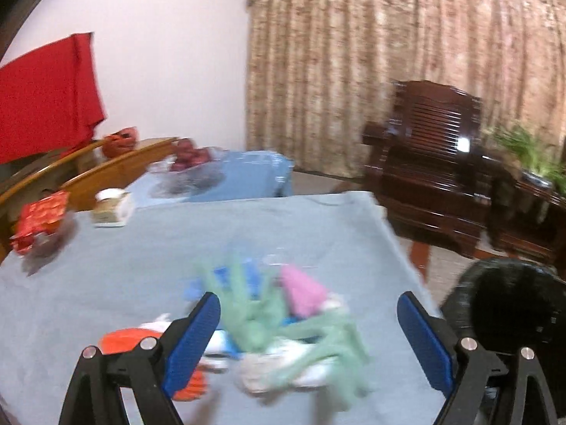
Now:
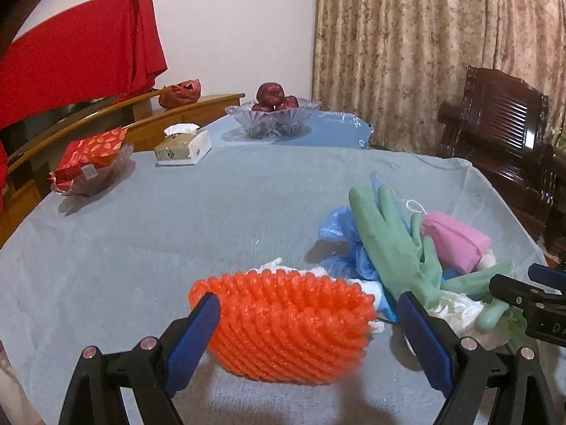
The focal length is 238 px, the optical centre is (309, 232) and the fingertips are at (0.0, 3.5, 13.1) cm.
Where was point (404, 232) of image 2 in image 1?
[244, 291]
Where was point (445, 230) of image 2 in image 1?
[291, 281]
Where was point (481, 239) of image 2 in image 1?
[319, 289]
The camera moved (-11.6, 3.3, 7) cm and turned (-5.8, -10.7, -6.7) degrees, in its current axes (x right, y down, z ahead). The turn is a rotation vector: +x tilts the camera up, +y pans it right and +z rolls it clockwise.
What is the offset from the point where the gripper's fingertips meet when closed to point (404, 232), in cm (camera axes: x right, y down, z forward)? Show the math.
In image 1: (244, 291)
Lens distortion: too large to triangulate
Estimated depth ~ 20.5 cm
Right of the camera ~ 8.7 cm
Down from the camera ~ 0.0 cm
Offset = (right, down, depth) - fingertips = (8.7, 0.0, 20.5) - (0.0, 3.5, 13.1) = (8.7, -3.5, 7.4) cm
Is that point where the fingertips would close? no
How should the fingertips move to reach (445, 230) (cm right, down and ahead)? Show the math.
In image 1: (291, 281)
Lens distortion: too large to triangulate
Estimated depth ~ 21.7 cm
Right of the camera ~ 14.0 cm
Down from the camera ~ -0.2 cm
Offset = (right, down, depth) - fingertips = (14.0, -0.2, 21.7) - (0.0, 3.5, 13.1) = (14.0, -3.7, 8.6) cm
Is that point where the fingertips would close? no
